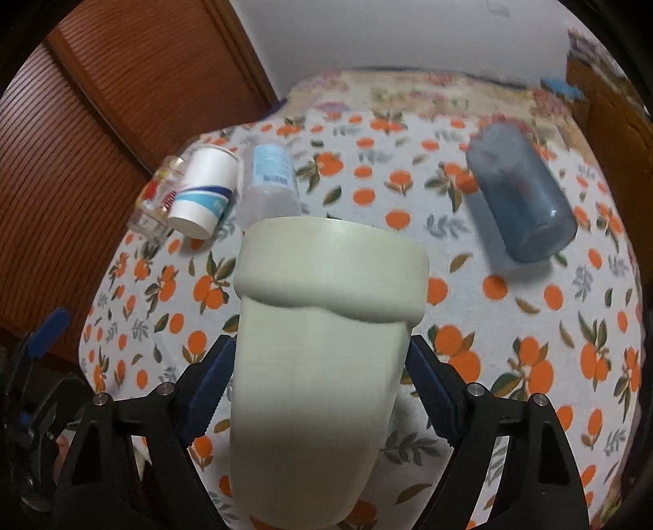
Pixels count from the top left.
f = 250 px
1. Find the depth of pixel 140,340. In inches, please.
8.5 in.
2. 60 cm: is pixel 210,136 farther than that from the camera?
No.
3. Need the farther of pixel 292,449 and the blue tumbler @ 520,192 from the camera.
The blue tumbler @ 520,192.
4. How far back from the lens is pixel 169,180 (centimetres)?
25.6 cm.
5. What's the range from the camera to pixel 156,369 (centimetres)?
19.4 cm.
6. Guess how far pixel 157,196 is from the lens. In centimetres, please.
24.9 cm.
